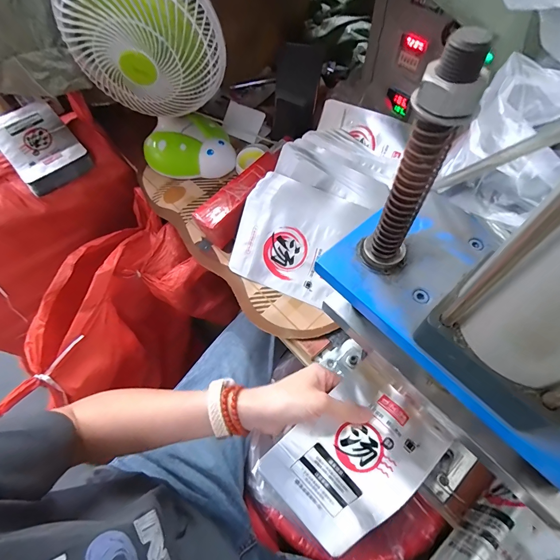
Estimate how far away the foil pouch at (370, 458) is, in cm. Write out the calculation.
Opposite edges: (418, 393), (295, 517)
True size ~ 18.1 cm
Apparent size = sqrt((418 - 295)**2 + (517 - 393)**2) = 175 px
Focal length ~ 320 px
Distance from the camera = focal length * true size / apparent size = 320 * 18.1 / 175 = 33.1 cm
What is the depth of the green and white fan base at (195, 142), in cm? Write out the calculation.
Opposite edges: (143, 150), (235, 150)
True size ~ 17.6 cm
Apparent size = 235 - 143 = 92 px
Distance from the camera = focal length * true size / apparent size = 320 * 17.6 / 92 = 61.2 cm
